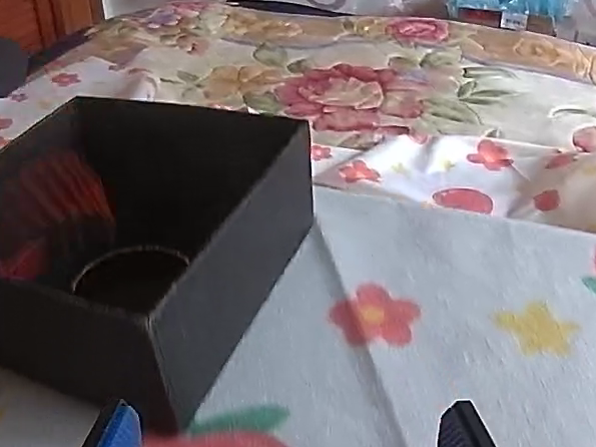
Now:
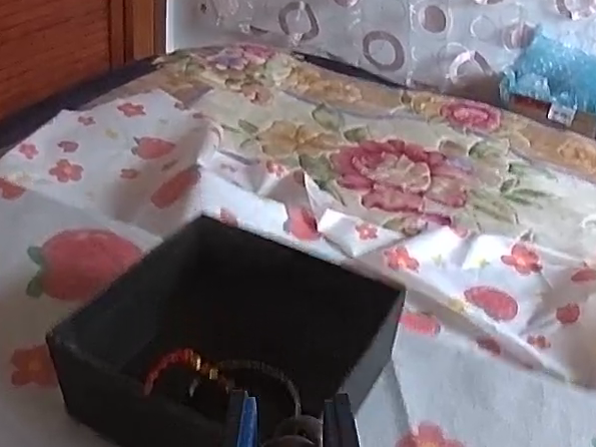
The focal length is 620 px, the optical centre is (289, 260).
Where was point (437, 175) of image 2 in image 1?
[389, 91]
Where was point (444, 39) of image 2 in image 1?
out of view
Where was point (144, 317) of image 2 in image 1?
[21, 219]
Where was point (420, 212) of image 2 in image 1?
[375, 128]
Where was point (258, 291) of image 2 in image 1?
[148, 169]
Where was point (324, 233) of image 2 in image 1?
hidden
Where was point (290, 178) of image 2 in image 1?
hidden
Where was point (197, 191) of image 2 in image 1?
hidden
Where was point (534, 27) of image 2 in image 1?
out of view
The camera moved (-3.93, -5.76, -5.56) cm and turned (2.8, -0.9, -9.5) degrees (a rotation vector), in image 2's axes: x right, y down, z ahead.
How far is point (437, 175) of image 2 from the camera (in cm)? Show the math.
Same point in image 1: (389, 91)
Lens distortion: too large to triangulate
Depth ≈ 114.5 cm
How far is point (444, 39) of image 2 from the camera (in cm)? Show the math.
Same point in image 1: out of view, so can't triangulate
Depth ≈ 197.1 cm
